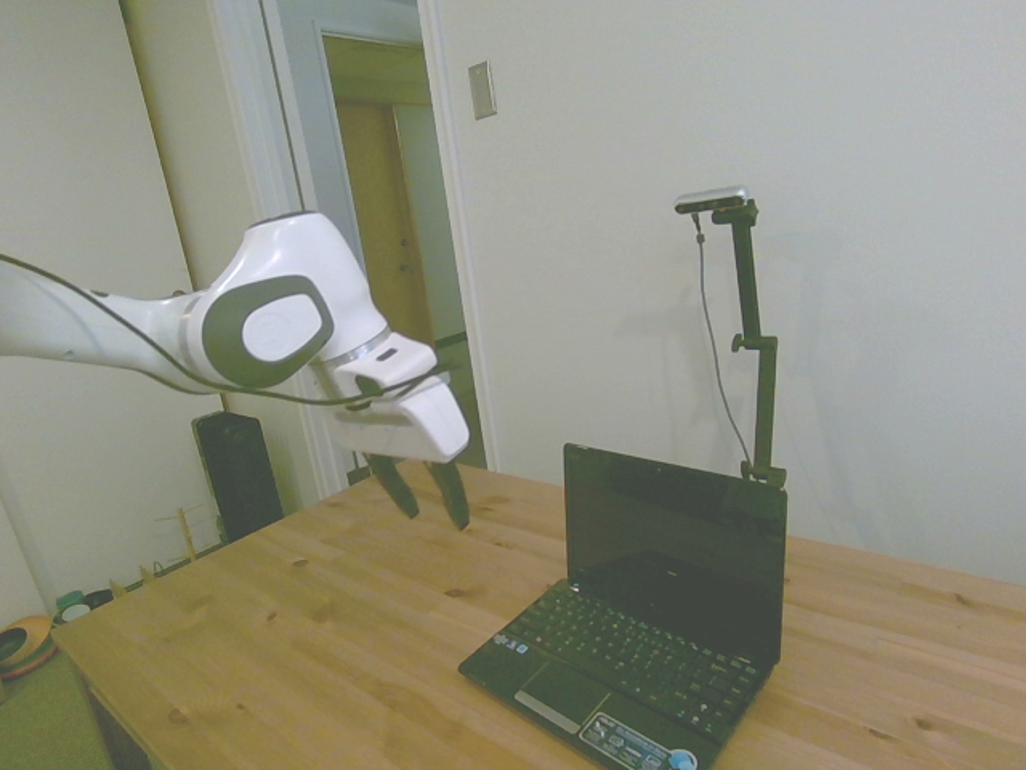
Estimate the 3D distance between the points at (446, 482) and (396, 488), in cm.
9.9
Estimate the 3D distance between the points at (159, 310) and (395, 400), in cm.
22.6
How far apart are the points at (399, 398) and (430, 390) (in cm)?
2.9
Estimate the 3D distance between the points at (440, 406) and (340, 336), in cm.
11.2
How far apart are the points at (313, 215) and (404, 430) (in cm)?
21.5
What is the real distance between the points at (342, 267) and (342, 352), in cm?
7.8
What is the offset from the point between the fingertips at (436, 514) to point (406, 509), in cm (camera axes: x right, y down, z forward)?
-3.7, -0.2, 1.9
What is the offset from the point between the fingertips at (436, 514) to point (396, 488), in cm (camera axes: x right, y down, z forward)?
-4.6, -2.7, 1.0
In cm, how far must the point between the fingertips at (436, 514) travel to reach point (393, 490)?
5.7
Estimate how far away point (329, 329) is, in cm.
55.3
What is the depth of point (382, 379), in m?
0.569
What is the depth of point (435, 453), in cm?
60.7
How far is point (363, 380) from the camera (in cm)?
58.6
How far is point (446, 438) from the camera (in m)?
0.590
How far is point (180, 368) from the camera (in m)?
0.557
